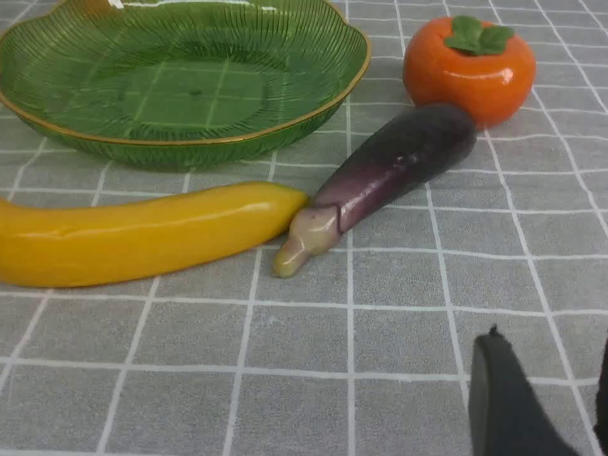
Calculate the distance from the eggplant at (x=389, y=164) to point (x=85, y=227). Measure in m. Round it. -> 0.16
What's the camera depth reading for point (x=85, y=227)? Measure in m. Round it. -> 0.27
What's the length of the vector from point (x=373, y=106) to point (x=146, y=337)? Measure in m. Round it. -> 0.24
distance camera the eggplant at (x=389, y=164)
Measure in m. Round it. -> 0.31
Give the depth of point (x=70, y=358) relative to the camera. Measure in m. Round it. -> 0.25
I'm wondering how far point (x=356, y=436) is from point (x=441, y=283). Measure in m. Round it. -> 0.10
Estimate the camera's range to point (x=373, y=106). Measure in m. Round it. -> 0.42
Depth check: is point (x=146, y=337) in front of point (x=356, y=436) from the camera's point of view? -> No.
